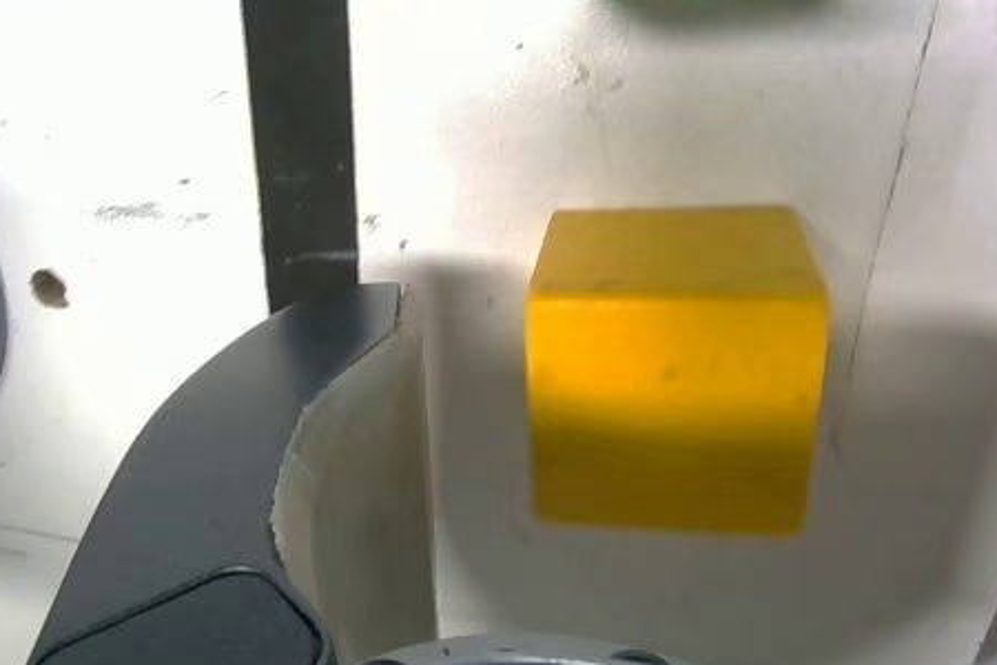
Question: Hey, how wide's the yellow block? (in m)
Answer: 0.040

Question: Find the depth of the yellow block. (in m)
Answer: 0.118

